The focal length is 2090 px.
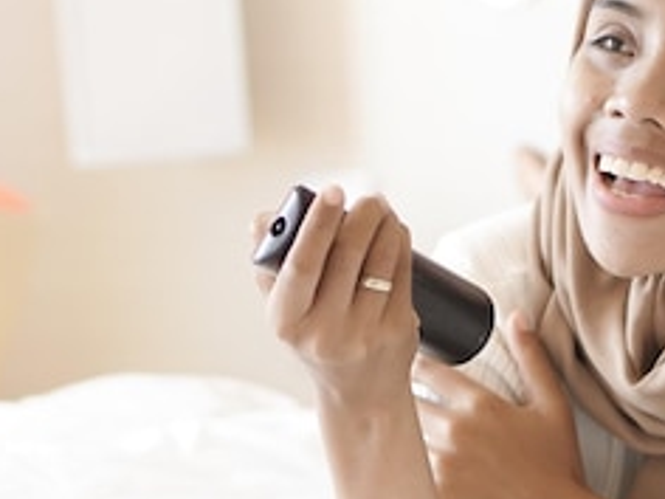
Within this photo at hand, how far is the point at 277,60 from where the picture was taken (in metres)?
3.68

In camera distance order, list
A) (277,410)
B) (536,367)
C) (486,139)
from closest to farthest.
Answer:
(536,367), (277,410), (486,139)

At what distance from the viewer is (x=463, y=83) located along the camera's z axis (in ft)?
11.4

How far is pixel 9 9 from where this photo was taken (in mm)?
3813

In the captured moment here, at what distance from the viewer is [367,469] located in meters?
1.56

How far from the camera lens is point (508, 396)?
1.77 metres

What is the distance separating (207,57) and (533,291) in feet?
5.87

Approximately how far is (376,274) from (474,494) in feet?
0.88

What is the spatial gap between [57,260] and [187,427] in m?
1.60

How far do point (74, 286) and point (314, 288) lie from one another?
247cm

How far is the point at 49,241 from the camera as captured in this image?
3859 mm

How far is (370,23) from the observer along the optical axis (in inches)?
140

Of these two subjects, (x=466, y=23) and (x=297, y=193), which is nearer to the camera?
(x=297, y=193)

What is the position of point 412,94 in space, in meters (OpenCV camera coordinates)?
(0.14, -0.26, 3.52)

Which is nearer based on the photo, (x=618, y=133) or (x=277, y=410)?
(x=618, y=133)

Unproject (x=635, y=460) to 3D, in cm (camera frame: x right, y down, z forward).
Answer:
(26, 18, 180)

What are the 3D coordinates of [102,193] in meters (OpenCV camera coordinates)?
(-0.42, -0.10, 3.82)

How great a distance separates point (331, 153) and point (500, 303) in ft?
6.02

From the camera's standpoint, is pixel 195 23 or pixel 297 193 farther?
pixel 195 23

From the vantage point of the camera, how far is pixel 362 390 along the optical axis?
1519 millimetres

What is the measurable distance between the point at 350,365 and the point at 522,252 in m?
0.43

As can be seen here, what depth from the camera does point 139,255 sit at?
381 cm

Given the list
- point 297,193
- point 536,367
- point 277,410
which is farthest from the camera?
point 277,410
